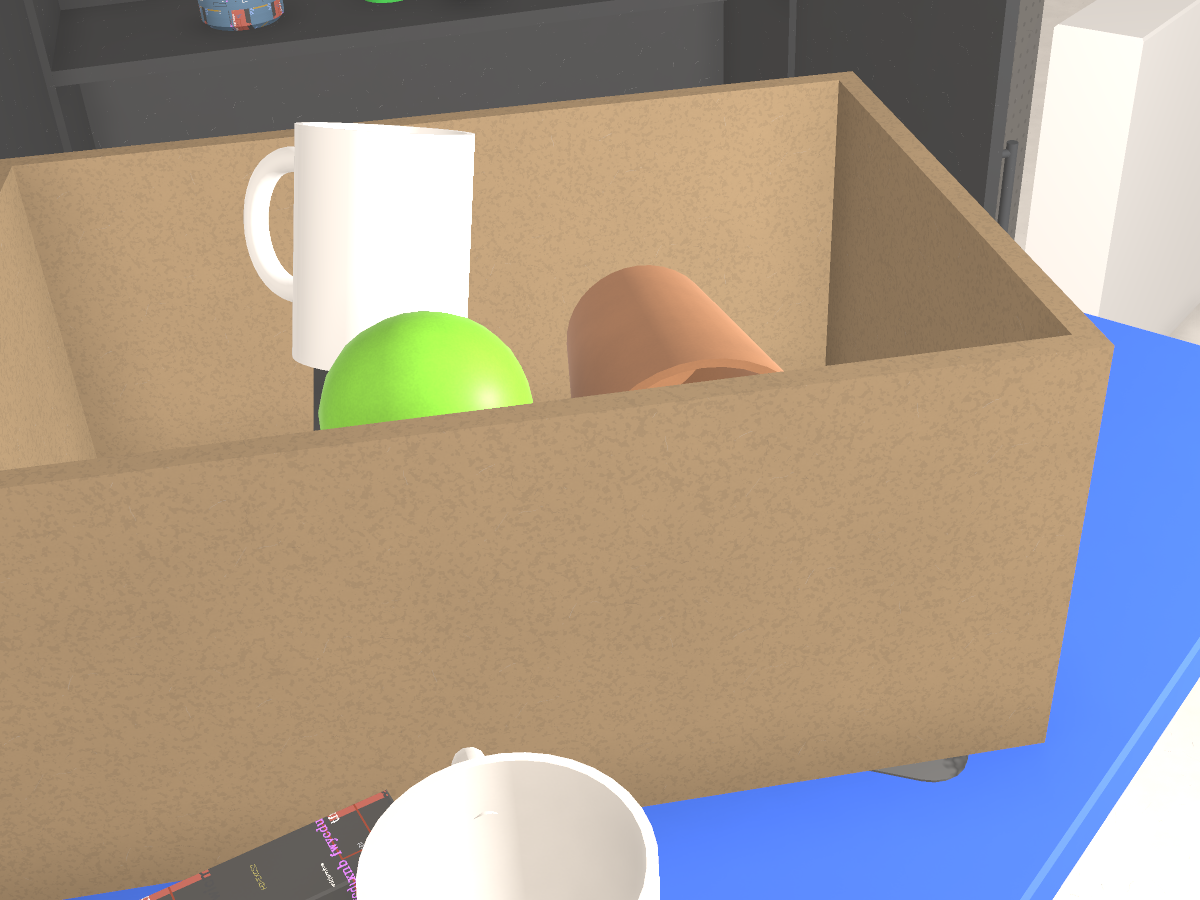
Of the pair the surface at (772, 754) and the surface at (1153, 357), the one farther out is the surface at (1153, 357).
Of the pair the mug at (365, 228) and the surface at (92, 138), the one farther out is the surface at (92, 138).
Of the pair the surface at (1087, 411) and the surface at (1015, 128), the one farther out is the surface at (1015, 128).
